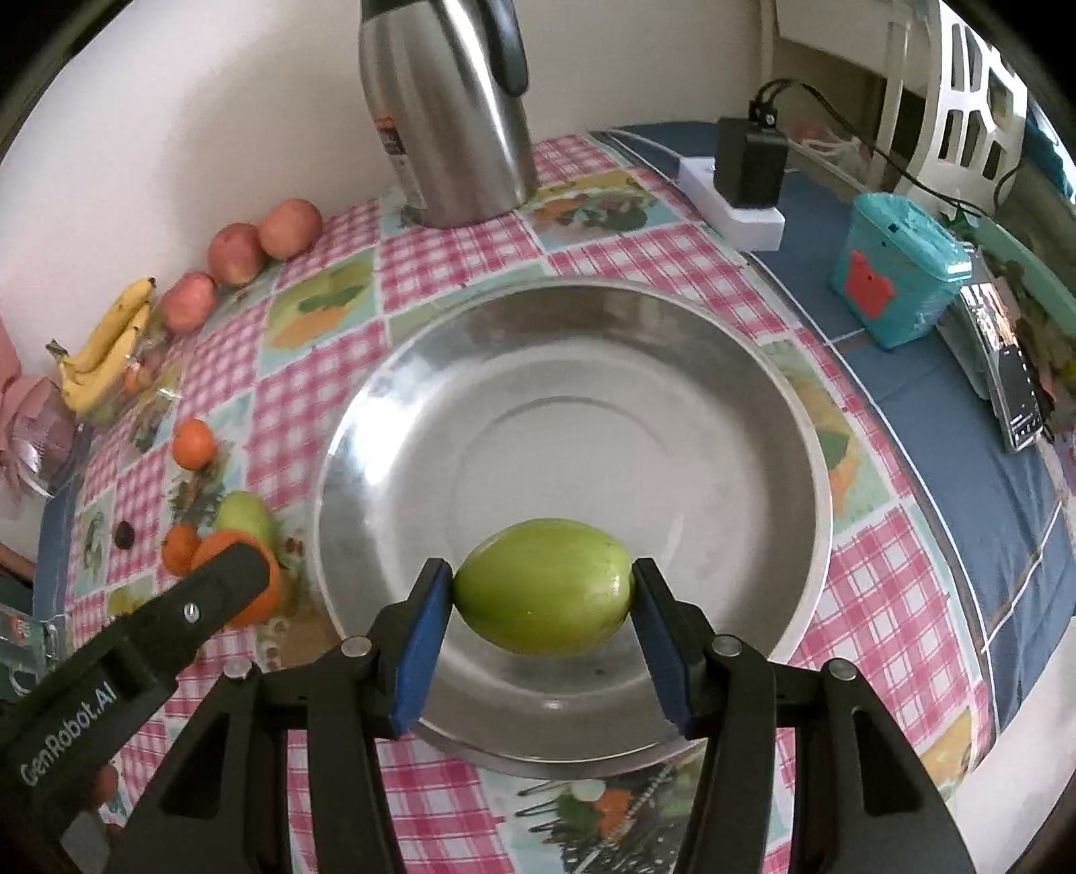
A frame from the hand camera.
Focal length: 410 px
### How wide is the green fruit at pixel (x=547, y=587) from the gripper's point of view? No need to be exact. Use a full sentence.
The green fruit at pixel (x=547, y=587) measures 48 mm across.

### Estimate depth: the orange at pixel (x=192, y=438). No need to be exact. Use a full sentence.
The orange at pixel (x=192, y=438) appears at a camera distance of 229 mm.

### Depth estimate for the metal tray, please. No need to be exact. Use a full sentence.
From the lens, the metal tray is about 211 mm away.

